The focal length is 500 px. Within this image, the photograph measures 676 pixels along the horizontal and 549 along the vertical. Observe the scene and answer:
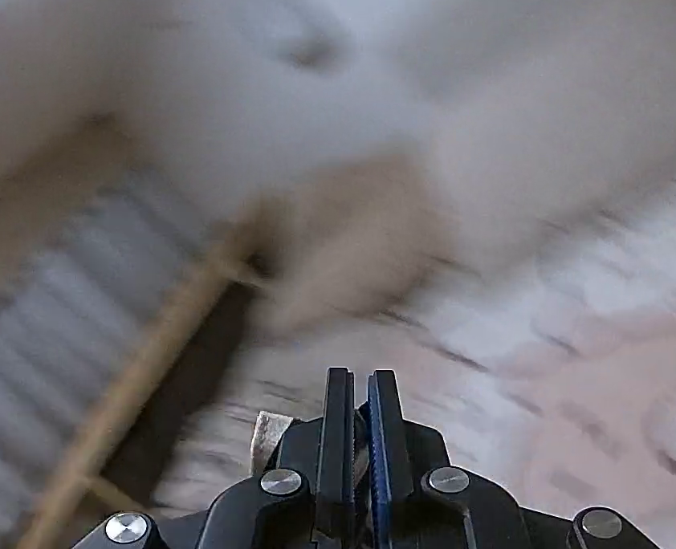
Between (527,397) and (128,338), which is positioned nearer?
(527,397)

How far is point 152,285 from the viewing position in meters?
1.486

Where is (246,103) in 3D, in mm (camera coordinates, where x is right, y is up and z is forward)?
(-280, 512, 1398)

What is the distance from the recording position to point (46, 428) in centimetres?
106.8

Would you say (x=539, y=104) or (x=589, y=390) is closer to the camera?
(x=589, y=390)

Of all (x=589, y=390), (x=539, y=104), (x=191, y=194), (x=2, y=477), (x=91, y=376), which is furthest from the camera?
(x=191, y=194)

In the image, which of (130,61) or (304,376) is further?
(130,61)

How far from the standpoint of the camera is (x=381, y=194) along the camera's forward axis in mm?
1024

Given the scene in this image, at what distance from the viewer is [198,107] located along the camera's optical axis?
1448 mm

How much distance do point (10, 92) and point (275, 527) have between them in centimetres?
130.6

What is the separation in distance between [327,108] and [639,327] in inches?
42.05

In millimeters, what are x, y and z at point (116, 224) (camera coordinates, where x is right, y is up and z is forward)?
(-721, 157, 1482)

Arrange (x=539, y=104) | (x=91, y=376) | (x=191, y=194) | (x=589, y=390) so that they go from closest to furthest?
(x=589, y=390)
(x=539, y=104)
(x=91, y=376)
(x=191, y=194)

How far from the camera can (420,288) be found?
3.303 ft

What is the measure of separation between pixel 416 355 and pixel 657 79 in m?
0.624

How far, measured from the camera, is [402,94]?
124.2cm

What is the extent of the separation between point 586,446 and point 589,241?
351 mm

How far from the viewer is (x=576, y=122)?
69.9 centimetres

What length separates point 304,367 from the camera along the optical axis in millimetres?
964

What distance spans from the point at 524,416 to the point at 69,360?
3.812ft

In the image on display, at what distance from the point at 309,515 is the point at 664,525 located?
1.332ft

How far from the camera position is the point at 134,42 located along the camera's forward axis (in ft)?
4.425

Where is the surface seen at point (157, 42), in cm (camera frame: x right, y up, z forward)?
(-56.8, 71.1, 133.2)
